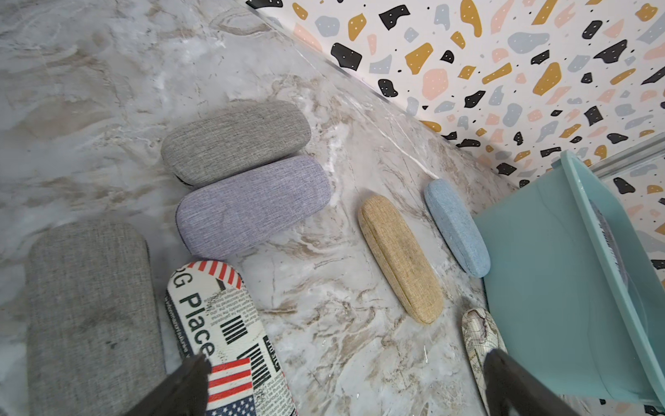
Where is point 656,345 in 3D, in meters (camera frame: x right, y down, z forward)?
(0.475, 0.188, 0.386)

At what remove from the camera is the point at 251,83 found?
355 millimetres

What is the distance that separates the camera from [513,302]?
39.7cm

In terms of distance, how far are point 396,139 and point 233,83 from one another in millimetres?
275

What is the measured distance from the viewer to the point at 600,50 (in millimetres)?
452

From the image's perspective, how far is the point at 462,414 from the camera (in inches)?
13.06

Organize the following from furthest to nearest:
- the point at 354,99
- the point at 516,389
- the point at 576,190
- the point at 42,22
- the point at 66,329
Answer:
the point at 354,99
the point at 576,190
the point at 42,22
the point at 66,329
the point at 516,389

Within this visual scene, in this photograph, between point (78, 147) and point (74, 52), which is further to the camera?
point (74, 52)

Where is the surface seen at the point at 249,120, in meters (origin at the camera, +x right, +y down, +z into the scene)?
(-0.084, -0.083, 0.288)

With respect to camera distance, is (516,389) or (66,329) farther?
(66,329)

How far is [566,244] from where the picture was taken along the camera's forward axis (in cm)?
35.4

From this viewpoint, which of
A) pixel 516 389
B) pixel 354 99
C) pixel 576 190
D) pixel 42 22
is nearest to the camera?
pixel 516 389

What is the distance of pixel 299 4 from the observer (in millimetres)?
434

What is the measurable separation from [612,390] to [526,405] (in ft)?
1.163

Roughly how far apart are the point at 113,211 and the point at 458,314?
16.45 inches

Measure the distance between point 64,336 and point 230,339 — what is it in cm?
9.1

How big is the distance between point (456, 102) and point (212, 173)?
0.503 meters

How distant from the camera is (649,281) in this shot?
41.5cm

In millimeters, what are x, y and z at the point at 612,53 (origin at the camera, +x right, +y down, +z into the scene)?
(478, -247, 455)

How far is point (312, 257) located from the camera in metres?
0.305

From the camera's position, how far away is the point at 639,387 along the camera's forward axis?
26.3 cm

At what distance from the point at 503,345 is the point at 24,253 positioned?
503 millimetres

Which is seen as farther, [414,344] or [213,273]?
[414,344]
